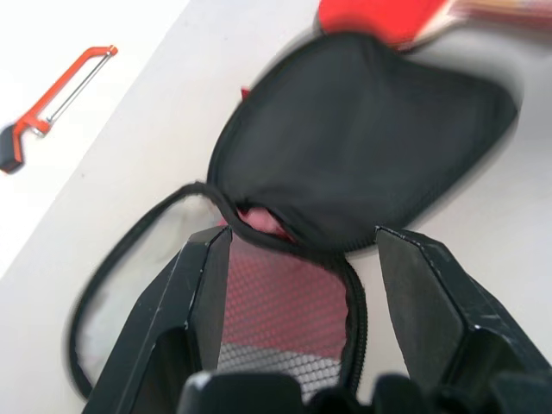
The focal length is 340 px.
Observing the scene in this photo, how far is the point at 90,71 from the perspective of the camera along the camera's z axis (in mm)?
484

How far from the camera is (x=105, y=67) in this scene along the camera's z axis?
1.582 feet

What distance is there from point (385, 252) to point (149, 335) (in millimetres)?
67

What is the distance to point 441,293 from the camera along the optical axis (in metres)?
0.07

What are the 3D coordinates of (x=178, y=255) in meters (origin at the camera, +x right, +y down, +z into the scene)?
(-0.022, 0.011, 0.076)

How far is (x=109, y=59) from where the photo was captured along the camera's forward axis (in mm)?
486

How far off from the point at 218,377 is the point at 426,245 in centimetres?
5.4

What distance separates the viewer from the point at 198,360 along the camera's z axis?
6.4cm

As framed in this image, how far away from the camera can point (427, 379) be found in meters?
0.07

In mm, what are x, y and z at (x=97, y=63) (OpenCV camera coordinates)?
(-259, -211, 488)

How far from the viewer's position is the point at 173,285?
0.221 ft

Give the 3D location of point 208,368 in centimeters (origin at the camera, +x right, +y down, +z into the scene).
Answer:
(-1.4, 3.3, 6.9)

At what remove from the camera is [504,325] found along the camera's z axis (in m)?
0.06

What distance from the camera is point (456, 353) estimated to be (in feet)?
0.21
